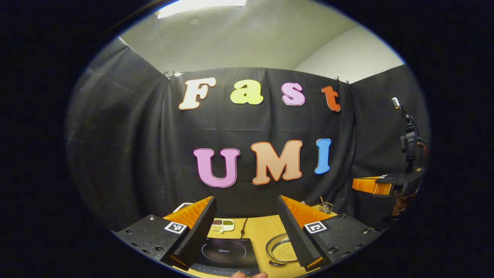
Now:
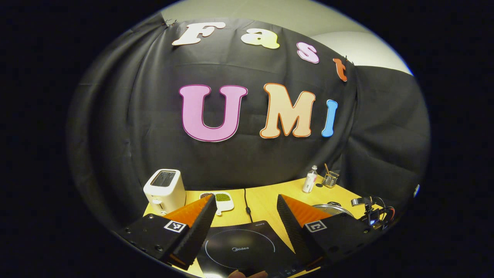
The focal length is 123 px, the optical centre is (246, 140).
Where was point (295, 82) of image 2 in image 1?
[280, 133]
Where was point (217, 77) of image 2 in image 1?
[217, 141]
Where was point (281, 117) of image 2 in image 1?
[269, 168]
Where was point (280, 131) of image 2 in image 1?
[270, 178]
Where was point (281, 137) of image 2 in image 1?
[273, 182]
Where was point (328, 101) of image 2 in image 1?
[318, 141]
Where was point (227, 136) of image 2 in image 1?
[230, 184]
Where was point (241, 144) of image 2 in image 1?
[241, 188]
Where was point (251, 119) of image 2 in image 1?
[246, 171]
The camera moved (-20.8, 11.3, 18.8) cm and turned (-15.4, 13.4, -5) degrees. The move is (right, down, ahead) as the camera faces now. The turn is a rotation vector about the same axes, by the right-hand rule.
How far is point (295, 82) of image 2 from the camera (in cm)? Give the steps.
In image 1: (280, 133)
Lens distortion: too large to triangulate
Depth by eye ≈ 54.9 cm
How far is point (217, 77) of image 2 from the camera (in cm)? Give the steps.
In image 1: (217, 141)
Lens distortion: too large to triangulate
Depth by eye ≈ 47.5 cm
